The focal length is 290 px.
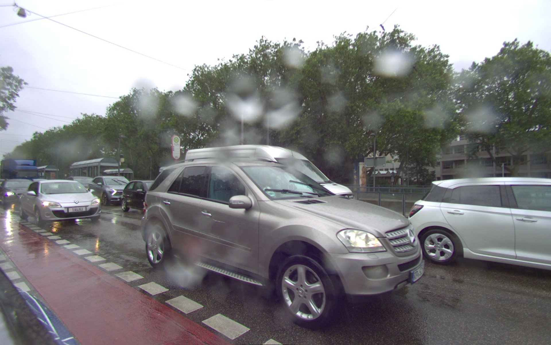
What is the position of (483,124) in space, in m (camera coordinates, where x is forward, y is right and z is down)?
(41.77, 30.97, -6.63)

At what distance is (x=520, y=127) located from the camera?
126 ft

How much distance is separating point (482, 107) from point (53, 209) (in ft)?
163

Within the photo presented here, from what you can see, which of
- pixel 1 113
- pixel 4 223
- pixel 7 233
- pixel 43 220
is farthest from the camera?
pixel 1 113

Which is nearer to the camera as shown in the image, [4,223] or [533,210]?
[533,210]

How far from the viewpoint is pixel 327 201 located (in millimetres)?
3452

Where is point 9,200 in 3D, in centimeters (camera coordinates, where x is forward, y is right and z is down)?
(1623, -1483, 161)

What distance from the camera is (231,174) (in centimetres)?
381

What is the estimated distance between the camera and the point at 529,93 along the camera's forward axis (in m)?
37.0

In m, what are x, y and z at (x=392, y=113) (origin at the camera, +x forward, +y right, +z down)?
(29.84, 12.67, -5.88)

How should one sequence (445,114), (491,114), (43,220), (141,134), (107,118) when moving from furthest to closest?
(107,118) > (141,134) > (491,114) > (445,114) > (43,220)

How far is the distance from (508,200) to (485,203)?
1.04ft

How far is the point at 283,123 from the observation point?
36524 millimetres

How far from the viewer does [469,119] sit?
41521mm

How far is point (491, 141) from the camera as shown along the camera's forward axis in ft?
134

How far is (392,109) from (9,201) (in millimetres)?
31693

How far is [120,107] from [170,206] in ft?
219

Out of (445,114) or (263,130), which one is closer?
(445,114)

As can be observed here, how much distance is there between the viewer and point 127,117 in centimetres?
6285

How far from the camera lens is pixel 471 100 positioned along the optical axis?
42545mm

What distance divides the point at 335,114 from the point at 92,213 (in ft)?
93.4

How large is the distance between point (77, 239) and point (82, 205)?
42.8 inches

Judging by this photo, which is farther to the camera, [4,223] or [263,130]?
[263,130]
